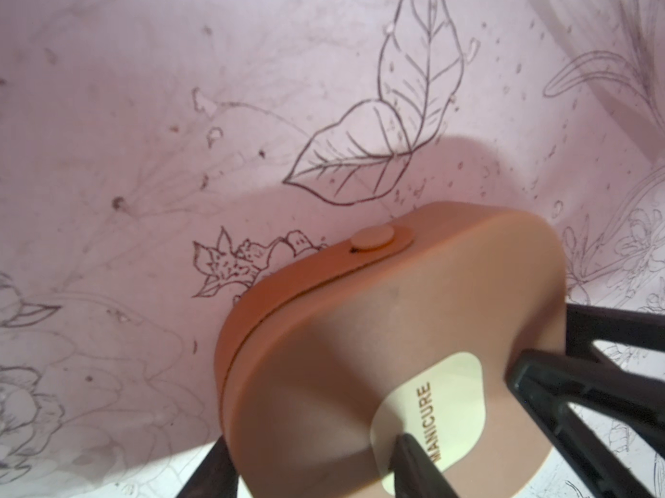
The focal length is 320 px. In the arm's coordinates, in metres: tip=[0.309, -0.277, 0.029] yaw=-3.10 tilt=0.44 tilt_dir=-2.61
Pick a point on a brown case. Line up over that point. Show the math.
Brown case: at (355, 317)
Where the gripper would land: (318, 452)
Gap right in the image ≈ 0.004 m
Gap up in the image ≈ 0.045 m
Image right, in the arm's axes = (cos(yaw), sin(yaw)) = (cos(-3.10), sin(-3.10)) = (-0.999, -0.042)
Image up, in the arm's axes = (-sin(yaw), cos(yaw)) = (0.042, -0.999)
Move = gap right × image right + gap up × image up = 0.004 × (-0.999, -0.042) + 0.045 × (0.042, -0.999) = (-0.002, -0.045) m
New position = tip + move = (0.309, -0.277) + (-0.002, -0.045) = (0.307, -0.322) m
Length of the move = √((-0.002)² + (-0.045)²) = 0.045 m
Lined up already (within 0.02 m)? 0.045 ≥ 0.02, so no
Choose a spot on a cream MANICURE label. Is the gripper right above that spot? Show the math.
Cream MANICURE label: at (435, 407)
Where the gripper would land: (318, 452)
Gap right in the image ≈ 0.032 m
Gap up in the image ≈ 0.014 m
Image right, in the arm's axes = (cos(yaw), sin(yaw)) = (cos(-3.10), sin(-3.10)) = (-0.999, -0.042)
Image up, in the arm's axes = (-sin(yaw), cos(yaw)) = (0.042, -0.999)
Move = gap right × image right + gap up × image up = 0.032 × (-0.999, -0.042) + 0.014 × (0.042, -0.999) = (-0.031, -0.015) m
New position = tip + move = (0.309, -0.277) + (-0.031, -0.015) = (0.278, -0.292) m
Length of the move = √((-0.031)² + (-0.015)²) = 0.034 m
Lined up (within 0.02 m)? 0.034 ≥ 0.02, so no
